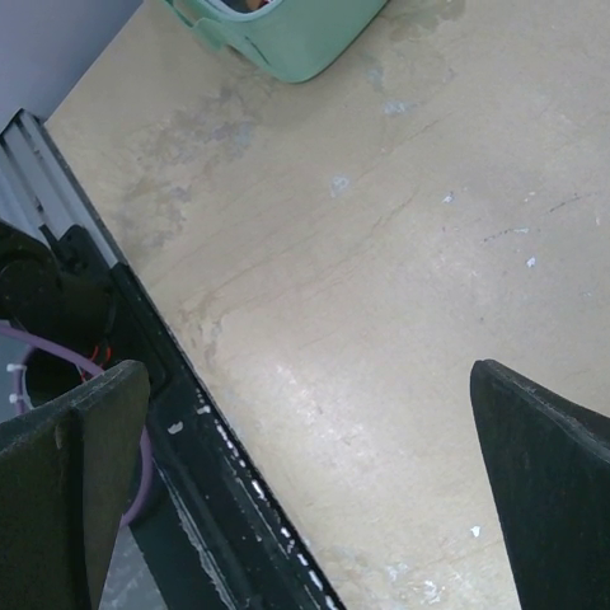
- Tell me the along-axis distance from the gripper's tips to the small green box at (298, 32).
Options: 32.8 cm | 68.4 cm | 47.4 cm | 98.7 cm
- 32.8 cm
